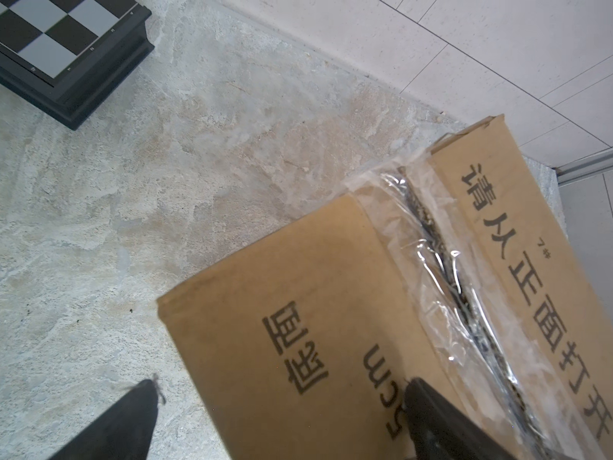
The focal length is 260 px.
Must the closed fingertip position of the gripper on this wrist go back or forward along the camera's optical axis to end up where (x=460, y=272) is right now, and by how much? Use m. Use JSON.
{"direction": "forward", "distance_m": 0.024}

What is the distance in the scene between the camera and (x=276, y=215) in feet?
0.960

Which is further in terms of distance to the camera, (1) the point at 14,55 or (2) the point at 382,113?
(2) the point at 382,113

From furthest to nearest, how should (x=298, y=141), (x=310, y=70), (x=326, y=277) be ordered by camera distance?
(x=310, y=70) → (x=298, y=141) → (x=326, y=277)

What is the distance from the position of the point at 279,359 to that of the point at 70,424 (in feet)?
0.722

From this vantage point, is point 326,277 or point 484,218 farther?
point 484,218

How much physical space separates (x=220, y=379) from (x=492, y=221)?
141 millimetres

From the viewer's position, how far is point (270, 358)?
0.076 meters

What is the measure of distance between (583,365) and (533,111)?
527mm

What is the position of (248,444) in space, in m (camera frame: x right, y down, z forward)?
(-0.017, 0.057, 0.068)

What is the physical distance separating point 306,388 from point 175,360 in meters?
0.190

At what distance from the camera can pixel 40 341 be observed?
0.568 feet

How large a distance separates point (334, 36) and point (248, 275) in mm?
426

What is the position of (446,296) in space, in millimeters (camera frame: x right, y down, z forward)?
(57, 26, 112)

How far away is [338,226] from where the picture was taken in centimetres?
9.8

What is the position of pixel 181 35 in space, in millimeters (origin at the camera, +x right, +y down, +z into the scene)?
(-146, -209, 294)

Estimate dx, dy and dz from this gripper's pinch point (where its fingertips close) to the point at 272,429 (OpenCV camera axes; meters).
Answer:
(0.001, -0.002, -0.020)

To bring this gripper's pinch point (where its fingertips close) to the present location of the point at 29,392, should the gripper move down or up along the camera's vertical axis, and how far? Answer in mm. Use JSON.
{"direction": "down", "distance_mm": 57}

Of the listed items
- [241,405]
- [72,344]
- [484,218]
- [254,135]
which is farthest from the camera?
[254,135]

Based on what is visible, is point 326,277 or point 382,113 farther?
point 382,113

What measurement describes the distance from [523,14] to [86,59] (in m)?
0.507

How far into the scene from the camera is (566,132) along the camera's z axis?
1.842 ft

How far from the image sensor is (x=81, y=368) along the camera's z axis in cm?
18.1

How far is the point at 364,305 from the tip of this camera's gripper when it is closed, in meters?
0.044

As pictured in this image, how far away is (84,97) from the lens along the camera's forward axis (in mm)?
220

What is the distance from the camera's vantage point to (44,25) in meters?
0.198

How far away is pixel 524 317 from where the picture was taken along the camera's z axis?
12.8 centimetres
